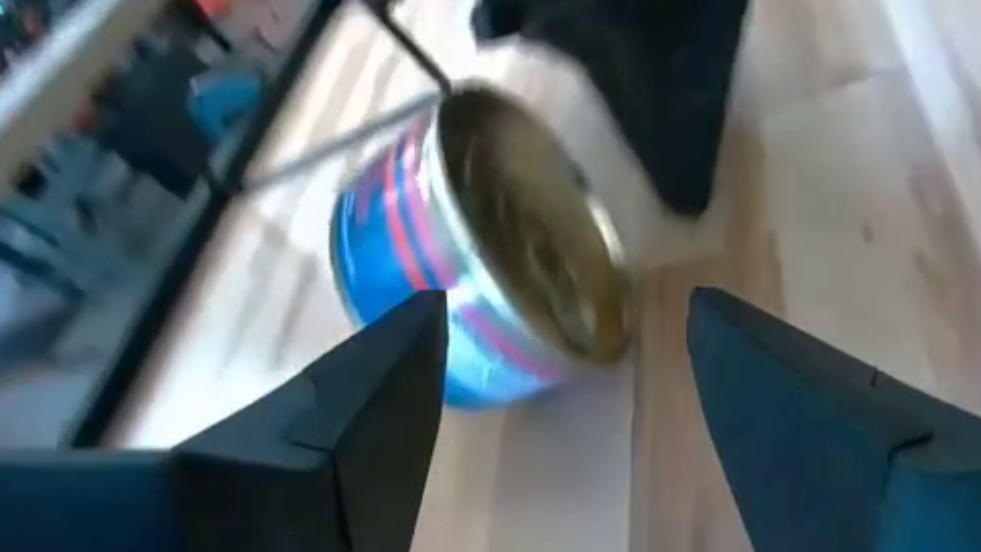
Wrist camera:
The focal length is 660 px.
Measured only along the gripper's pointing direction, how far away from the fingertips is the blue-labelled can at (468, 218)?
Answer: about 0.042 metres
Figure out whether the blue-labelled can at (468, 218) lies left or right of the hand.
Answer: left
